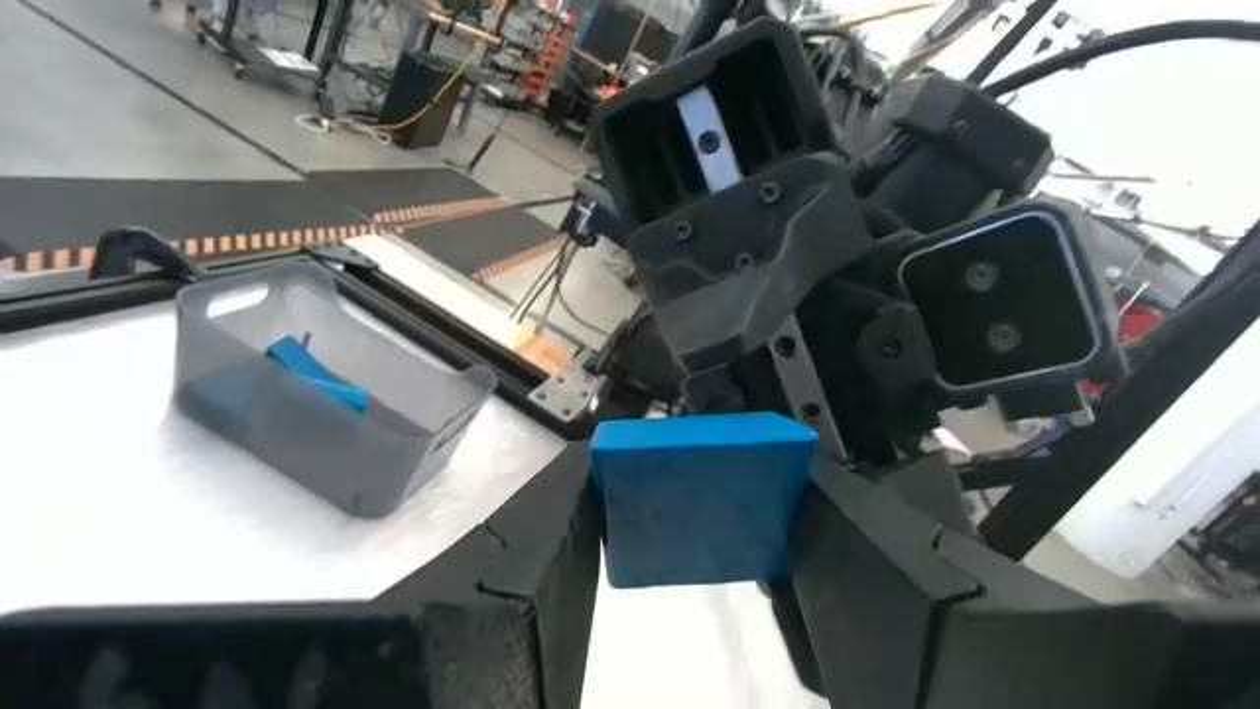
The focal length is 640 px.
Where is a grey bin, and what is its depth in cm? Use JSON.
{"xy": [369, 453], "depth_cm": 41.4}
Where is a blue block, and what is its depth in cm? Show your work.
Pixel: (697, 475)
Edge pixels: (605, 505), (801, 494)
Apparent span = √((801 - 605)² + (505 - 494)²) = 196 px
Actual span ≈ 2.9 cm
Distance from the camera = focal length · actual span / apparent span = 640 · 2.9 / 196 = 9.5 cm
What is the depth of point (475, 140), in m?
4.60
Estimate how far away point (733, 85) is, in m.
0.18
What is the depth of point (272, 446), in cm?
42.5
